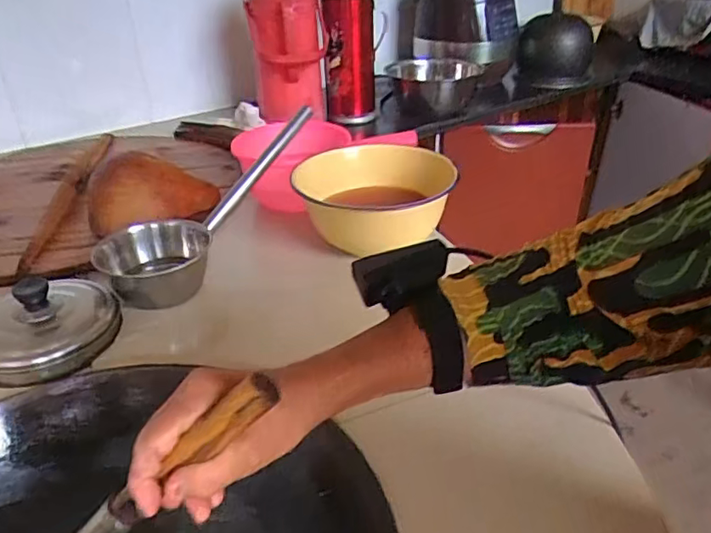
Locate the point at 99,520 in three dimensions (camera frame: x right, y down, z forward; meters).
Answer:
(-0.158, 0.157, 0.350)

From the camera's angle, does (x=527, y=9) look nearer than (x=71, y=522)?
No

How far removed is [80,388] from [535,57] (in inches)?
62.76

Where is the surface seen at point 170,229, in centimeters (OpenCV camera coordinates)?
(-27.4, -5.5, 84.0)

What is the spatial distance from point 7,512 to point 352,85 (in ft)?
4.054

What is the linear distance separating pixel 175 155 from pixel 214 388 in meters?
1.024

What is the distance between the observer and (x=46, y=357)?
2.169 ft

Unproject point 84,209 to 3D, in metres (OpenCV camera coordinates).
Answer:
(-0.464, -0.097, 0.973)

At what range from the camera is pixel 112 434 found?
2.079ft

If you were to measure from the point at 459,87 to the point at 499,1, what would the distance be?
45.9 centimetres

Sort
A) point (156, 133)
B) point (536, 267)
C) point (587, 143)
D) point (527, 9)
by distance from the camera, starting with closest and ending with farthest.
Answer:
point (536, 267) → point (156, 133) → point (587, 143) → point (527, 9)

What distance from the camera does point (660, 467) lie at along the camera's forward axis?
4.795 ft

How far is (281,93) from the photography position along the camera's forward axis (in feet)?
4.380

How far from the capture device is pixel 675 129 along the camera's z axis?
1.788m

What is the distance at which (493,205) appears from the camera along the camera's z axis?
1669 millimetres

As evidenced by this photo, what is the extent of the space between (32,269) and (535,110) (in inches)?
54.89

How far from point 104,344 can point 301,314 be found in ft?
0.886

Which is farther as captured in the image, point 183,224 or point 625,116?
point 625,116

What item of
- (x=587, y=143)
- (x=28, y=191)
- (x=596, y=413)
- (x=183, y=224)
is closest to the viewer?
(x=596, y=413)

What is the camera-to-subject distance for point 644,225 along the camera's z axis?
1.049 feet

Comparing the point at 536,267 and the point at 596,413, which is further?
the point at 596,413

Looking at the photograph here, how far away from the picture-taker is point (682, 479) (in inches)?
54.31

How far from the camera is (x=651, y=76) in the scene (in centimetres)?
182.9
